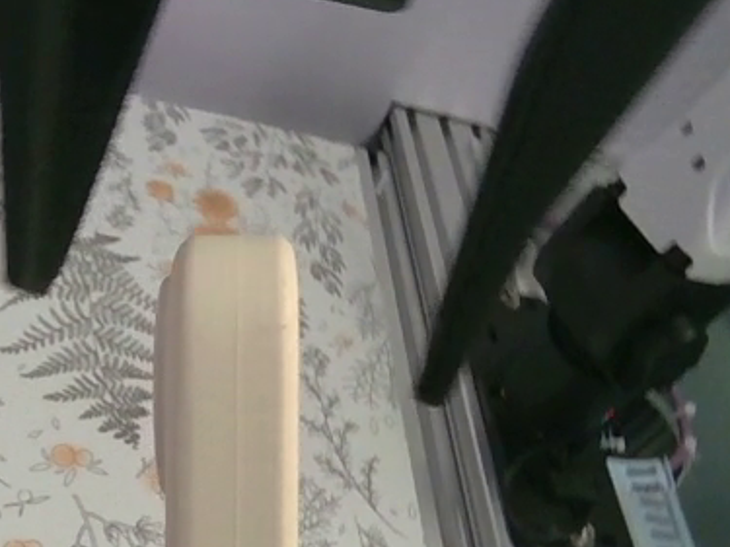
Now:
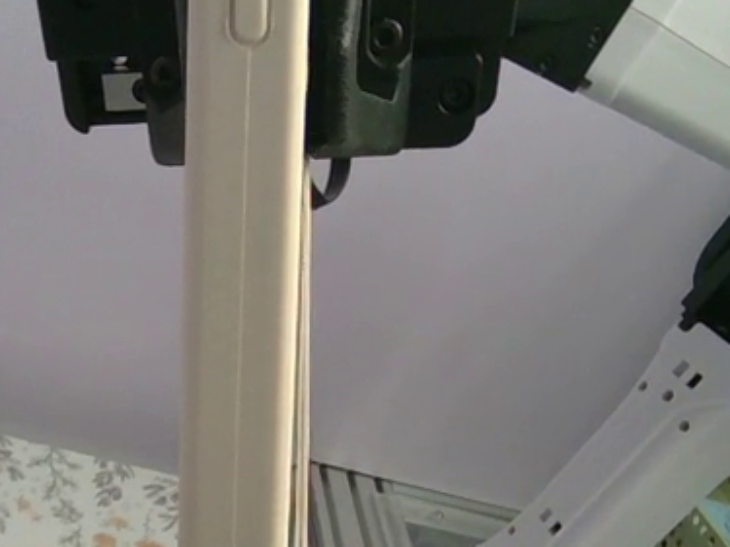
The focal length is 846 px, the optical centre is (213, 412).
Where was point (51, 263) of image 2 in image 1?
out of view
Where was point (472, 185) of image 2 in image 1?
out of view
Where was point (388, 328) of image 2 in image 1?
out of view
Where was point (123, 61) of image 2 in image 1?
out of view
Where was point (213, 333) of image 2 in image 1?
moved
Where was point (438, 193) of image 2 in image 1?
out of view
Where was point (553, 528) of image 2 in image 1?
out of view
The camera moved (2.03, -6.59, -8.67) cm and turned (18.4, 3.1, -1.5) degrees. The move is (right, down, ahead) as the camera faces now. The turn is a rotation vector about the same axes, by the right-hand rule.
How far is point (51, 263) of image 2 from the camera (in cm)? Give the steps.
Match in image 1: out of view, so can't triangulate
Depth ≈ 70.8 cm
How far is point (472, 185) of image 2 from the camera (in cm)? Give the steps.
Match in image 1: out of view, so can't triangulate
Depth ≈ 68.7 cm
